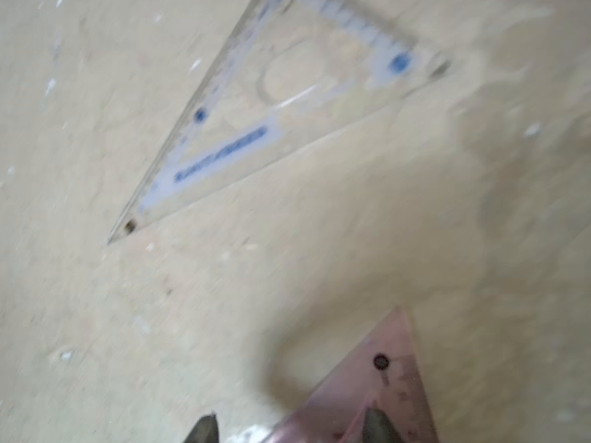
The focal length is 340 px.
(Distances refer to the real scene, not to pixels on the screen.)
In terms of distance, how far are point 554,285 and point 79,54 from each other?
188 millimetres

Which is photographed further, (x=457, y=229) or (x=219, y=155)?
(x=219, y=155)

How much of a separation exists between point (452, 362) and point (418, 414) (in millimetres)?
17

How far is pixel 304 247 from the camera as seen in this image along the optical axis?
107 mm

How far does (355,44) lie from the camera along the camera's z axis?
0.106 meters

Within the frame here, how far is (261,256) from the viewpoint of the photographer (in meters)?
0.112

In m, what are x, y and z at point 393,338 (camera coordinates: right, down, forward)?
(0.027, 0.031, 0.096)

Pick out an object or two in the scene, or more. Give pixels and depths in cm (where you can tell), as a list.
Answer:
- clear triangle ruler [278,95]
- pink triangle ruler [399,358]: 9.5 cm

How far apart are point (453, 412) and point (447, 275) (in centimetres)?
3.4

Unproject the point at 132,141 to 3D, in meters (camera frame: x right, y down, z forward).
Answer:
(-0.064, -0.029, 0.135)

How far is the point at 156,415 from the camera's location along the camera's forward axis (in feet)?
0.403

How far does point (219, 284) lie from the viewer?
0.117 m

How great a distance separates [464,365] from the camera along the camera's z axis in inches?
3.51

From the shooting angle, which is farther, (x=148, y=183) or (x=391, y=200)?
(x=148, y=183)

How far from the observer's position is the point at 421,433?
0.091 metres

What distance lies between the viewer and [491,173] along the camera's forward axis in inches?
3.57

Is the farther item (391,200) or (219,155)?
(219,155)

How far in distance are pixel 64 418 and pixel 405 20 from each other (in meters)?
0.189
